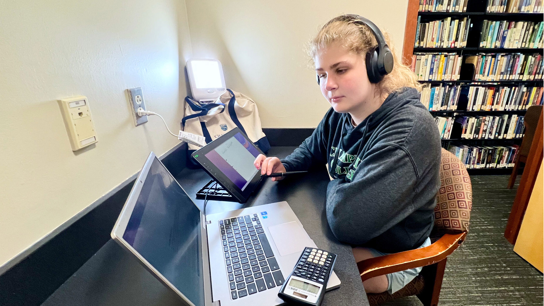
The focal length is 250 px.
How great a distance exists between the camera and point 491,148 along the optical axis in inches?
96.0

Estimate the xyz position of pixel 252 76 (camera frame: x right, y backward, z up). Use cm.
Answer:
(-11, -135, 42)

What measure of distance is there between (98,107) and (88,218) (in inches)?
11.1

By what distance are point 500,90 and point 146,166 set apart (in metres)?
3.06

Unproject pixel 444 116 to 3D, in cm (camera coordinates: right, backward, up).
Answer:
(174, -248, 37)

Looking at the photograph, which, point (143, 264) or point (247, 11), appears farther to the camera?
point (247, 11)

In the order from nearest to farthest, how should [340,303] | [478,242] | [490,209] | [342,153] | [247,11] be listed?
[340,303]
[342,153]
[247,11]
[478,242]
[490,209]

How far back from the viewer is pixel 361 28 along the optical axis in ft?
2.31

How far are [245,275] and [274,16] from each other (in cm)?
122

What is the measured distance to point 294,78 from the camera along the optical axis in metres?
1.35

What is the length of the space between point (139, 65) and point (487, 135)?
3026 mm

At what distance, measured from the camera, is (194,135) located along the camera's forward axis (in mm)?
990

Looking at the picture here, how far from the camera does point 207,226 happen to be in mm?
656

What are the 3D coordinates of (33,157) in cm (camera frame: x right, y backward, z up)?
(-46, -47, -1)

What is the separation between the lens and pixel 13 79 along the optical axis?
0.44 metres

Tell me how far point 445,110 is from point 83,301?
2.88 metres

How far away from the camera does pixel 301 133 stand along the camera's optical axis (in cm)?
143

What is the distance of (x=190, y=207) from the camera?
67cm

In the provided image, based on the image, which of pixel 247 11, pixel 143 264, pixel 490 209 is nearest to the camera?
pixel 143 264

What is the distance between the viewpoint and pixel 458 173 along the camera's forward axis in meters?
0.78

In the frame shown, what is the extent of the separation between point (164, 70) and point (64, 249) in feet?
2.45

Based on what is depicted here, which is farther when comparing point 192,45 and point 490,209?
point 490,209

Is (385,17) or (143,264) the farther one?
(385,17)
